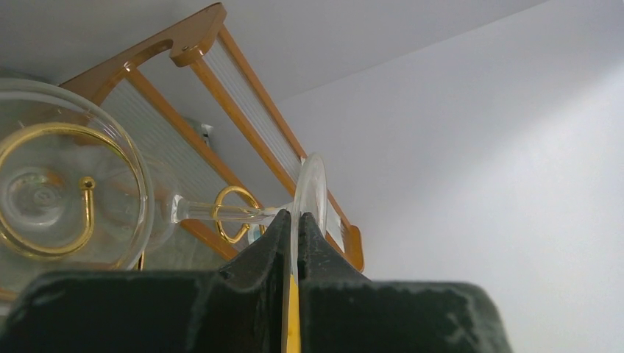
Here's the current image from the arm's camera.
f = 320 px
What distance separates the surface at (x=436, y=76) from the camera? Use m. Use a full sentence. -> The surface at (x=436, y=76) is at a depth of 0.641 m.
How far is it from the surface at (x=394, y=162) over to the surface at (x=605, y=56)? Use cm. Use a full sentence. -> The segment joining the surface at (x=394, y=162) and the surface at (x=605, y=56) has a length of 40.1 cm.
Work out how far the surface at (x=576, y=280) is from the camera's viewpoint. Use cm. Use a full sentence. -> From where the picture was taken, the surface at (x=576, y=280) is about 55.9 cm away.
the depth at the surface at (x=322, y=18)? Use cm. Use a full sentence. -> The range from the camera to the surface at (x=322, y=18) is 49.3 cm.
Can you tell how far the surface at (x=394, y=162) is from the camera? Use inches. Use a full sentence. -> Along the camera's viewing axis, the surface at (x=394, y=162) is 26.2 in out.
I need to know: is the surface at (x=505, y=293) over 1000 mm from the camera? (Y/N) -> N.
